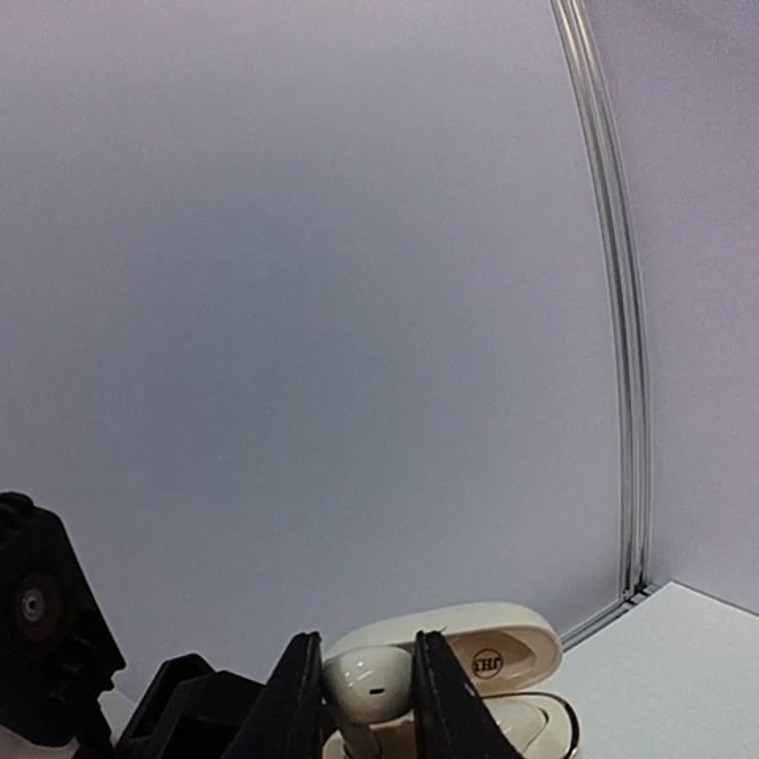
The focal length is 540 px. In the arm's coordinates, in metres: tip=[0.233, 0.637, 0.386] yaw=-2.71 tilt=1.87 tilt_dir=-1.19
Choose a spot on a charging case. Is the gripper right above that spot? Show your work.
Charging case: at (506, 647)
Where the gripper would land: (366, 655)
Gap right in the image ≈ 0.027 m
Gap up in the image ≈ 0.003 m
Image right, in the arm's axes = (cos(yaw), sin(yaw)) = (cos(-2.71), sin(-2.71)) = (-0.908, -0.418)
Image up, in the arm's axes = (-sin(yaw), cos(yaw)) = (0.418, -0.908)
Move = gap right × image right + gap up × image up = 0.027 × (-0.908, -0.418) + 0.003 × (0.418, -0.908) = (-0.023, -0.014) m
Target = tip + move = (0.233, 0.637) + (-0.023, -0.014) = (0.210, 0.623) m
Distance to move = √((-0.023)² + (-0.014)²) = 0.027 m
Lined up (within 0.02 m)? 0.027 ≥ 0.02, so no
